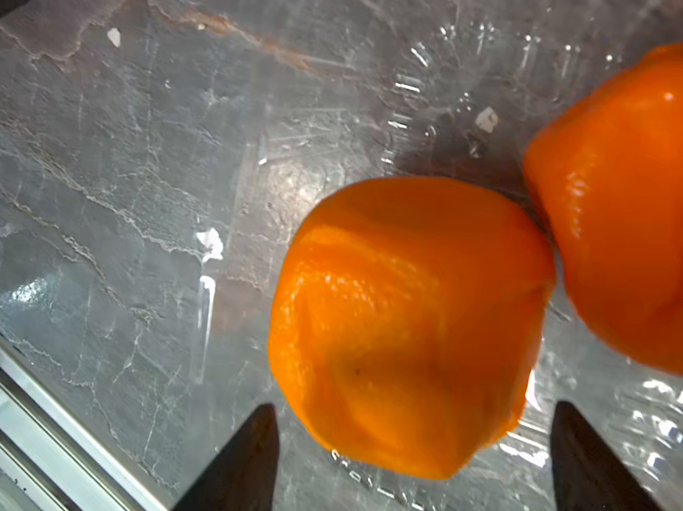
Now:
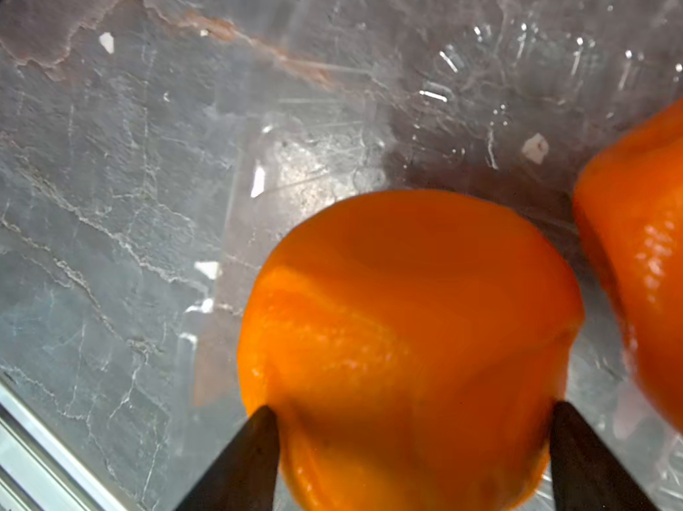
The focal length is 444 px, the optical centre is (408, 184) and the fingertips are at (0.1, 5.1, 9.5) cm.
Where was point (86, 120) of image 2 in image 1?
[94, 107]
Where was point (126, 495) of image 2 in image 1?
[128, 457]
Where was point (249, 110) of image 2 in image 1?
[241, 94]
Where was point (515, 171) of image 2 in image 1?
[471, 140]
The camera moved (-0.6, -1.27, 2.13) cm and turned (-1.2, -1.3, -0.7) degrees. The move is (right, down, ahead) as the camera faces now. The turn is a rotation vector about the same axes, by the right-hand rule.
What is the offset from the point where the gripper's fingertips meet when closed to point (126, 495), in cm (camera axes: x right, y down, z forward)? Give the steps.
Match in image 1: (128, 457)
Lens distortion: small
Corrected for the turn = (128, 457) rotated by (1.2, 1.3, 0.7) degrees = (142, 437)
Shift in y = 437 - 495 = -58 px
Pixels from centre = 437 - 184 = 253 px
Depth = (focal length × move down - pixels from centre × move ahead) / shift = (444 × (-1.27) - 253 × 2.13) / (-58) = (-563.88 - 538.89) / (-58) = -1102.77 / (-58) = 19.0 cm
Right of the camera ≈ -12.1 cm
Down from the camera ≈ 12.5 cm
Offset = (right, down, depth) - fingertips = (-12.1, 12.5, 19.0) - (0.1, 5.1, 9.5) = (-12.2, 7.4, 9.5) cm
Would the fingertips close on that exact spot? no
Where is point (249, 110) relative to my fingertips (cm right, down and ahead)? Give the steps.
Match in image 1: (241, 94)
Lens distortion: small, but non-square pixels can throw off triangulation
Depth ≈ 14.4 cm
Right of the camera = (x - centre x) × depth / focal length = (249 - 408) × 14.4 / 444 = -5.2 cm
Down from the camera = (y - centre y) × depth / focal length = (110 - 184) × 14.4 / 444 = -2.4 cm
Offset = (right, down, depth) - fingertips = (-5.2, -2.4, 14.4) - (0.1, 5.1, 9.5) = (-5.3, -7.5, 4.9) cm
Would the fingertips close on that exact spot? no
